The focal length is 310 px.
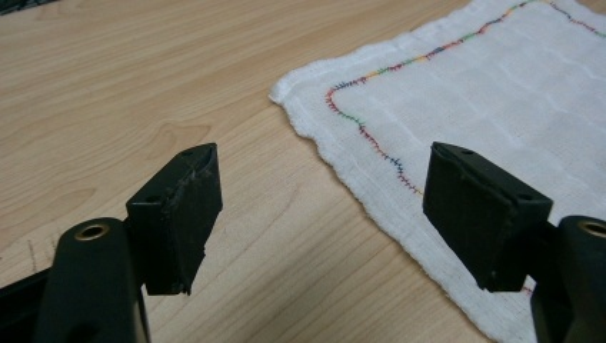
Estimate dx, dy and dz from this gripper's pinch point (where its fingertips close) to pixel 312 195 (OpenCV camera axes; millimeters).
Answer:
(-5, 10, 47)

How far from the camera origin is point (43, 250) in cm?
13.6

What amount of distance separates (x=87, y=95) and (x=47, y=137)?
0.116 ft

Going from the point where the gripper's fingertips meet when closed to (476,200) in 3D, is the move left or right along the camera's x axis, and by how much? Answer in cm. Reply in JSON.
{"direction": "right", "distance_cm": 3.6}

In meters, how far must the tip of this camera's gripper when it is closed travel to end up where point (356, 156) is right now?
0.065

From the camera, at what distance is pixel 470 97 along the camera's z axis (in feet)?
0.667

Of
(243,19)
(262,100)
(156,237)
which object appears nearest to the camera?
(156,237)

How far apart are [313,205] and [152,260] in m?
0.091

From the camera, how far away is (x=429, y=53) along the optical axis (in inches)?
8.95

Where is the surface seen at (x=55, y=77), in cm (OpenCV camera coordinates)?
(-15.8, -6.0, 19.5)

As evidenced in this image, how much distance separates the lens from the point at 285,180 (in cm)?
16.2

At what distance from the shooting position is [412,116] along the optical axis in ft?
0.629

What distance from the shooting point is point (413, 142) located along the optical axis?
0.592ft

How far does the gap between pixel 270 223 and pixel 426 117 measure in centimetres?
11.7

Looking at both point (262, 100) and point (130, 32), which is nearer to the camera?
point (262, 100)

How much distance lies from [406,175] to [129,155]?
0.492 feet

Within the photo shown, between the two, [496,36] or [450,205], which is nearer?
[450,205]

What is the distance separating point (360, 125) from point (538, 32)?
0.620 ft

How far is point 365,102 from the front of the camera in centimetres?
19.7

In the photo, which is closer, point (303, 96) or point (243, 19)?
point (303, 96)

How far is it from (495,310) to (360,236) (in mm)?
64

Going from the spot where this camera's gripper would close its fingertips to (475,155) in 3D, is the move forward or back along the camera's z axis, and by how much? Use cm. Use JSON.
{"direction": "back", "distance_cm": 1.9}

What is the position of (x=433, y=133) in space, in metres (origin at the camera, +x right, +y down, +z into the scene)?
(0.078, -0.023, 0.185)

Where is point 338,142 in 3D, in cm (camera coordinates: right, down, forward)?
(2.0, -1.7, 17.7)

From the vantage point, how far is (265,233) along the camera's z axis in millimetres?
146

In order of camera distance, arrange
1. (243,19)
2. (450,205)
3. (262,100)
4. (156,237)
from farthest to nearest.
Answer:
(243,19)
(262,100)
(450,205)
(156,237)

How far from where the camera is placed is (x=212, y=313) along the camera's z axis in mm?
126
